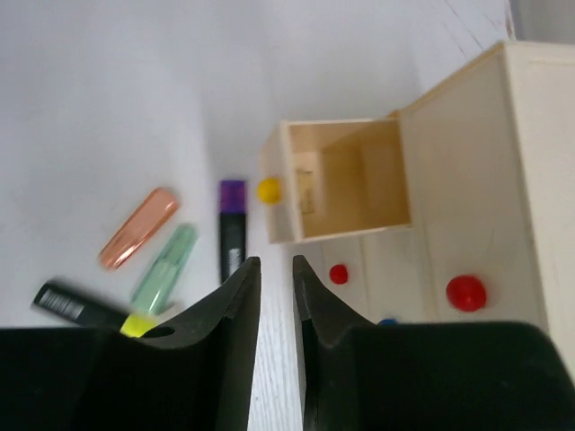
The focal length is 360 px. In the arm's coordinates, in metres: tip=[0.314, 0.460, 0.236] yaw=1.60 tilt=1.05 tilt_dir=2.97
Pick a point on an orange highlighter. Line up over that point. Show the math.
Orange highlighter: at (160, 204)
Spot straight below the gripper: (217, 267)
Gap right in the picture ≈ -0.054 m
Gap up in the picture ≈ 0.058 m
Picture right, in the arm's axes = (cos(yaw), sin(yaw)) = (cos(1.60), sin(1.60)) = (-0.029, 1.000)
Picture up, in the arm's axes = (-sin(yaw), cos(yaw)) = (-1.000, -0.029)
Move = gap right × picture right + gap up × picture up = -0.054 × (-0.029, 1.000) + 0.058 × (-1.000, -0.029) = (-0.056, -0.056) m
Target = tip + move = (0.314, 0.460) + (-0.056, -0.056) = (0.258, 0.404) m
Length of the move = √((-0.056)² + (-0.056)²) = 0.079 m
Lined up before the move (within 0.02 m)? 0.079 ≥ 0.02, so no
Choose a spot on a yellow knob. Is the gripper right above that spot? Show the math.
Yellow knob: at (268, 189)
Spot straight below the gripper: (217, 267)
Gap right in the picture ≈ 0.019 m
Gap up in the picture ≈ 0.051 m
Picture right, in the arm's axes = (cos(yaw), sin(yaw)) = (cos(1.60), sin(1.60)) = (-0.029, 1.000)
Picture up, in the arm's axes = (-sin(yaw), cos(yaw)) = (-1.000, -0.029)
Move = gap right × picture right + gap up × picture up = 0.019 × (-0.029, 1.000) + 0.051 × (-1.000, -0.029) = (-0.052, 0.018) m
Target = tip + move = (0.314, 0.460) + (-0.052, 0.018) = (0.262, 0.478) m
Length of the move = √((-0.052)² + 0.018²) = 0.055 m
Lined up (within 0.02 m)? 0.055 ≥ 0.02, so no
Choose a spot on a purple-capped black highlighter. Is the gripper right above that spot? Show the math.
Purple-capped black highlighter: at (232, 189)
Spot straight below the gripper: (217, 267)
Gap right in the picture ≈ 0.010 m
Gap up in the picture ≈ 0.074 m
Picture right, in the arm's axes = (cos(yaw), sin(yaw)) = (cos(1.60), sin(1.60)) = (-0.029, 1.000)
Picture up, in the arm's axes = (-sin(yaw), cos(yaw)) = (-1.000, -0.029)
Move = gap right × picture right + gap up × picture up = 0.010 × (-0.029, 1.000) + 0.074 × (-1.000, -0.029) = (-0.074, 0.008) m
Target = tip + move = (0.314, 0.460) + (-0.074, 0.008) = (0.240, 0.468) m
Length of the move = √((-0.074)² + 0.008²) = 0.074 m
Lined up (within 0.02 m)? 0.074 ≥ 0.02, so no
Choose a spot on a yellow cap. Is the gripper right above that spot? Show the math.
Yellow cap: at (137, 325)
Spot straight below the gripper: (217, 267)
Gap right in the picture ≈ -0.069 m
Gap up in the picture ≈ -0.049 m
Picture right, in the arm's axes = (cos(yaw), sin(yaw)) = (cos(1.60), sin(1.60)) = (-0.029, 1.000)
Picture up, in the arm's axes = (-sin(yaw), cos(yaw)) = (-1.000, -0.029)
Move = gap right × picture right + gap up × picture up = -0.069 × (-0.029, 1.000) + (-0.049) × (-1.000, -0.029) = (0.051, -0.068) m
Target = tip + move = (0.314, 0.460) + (0.051, -0.068) = (0.365, 0.392) m
Length of the move = √(0.051² + (-0.068)²) = 0.085 m
Lined up (within 0.02 m)? 0.085 ≥ 0.02, so no
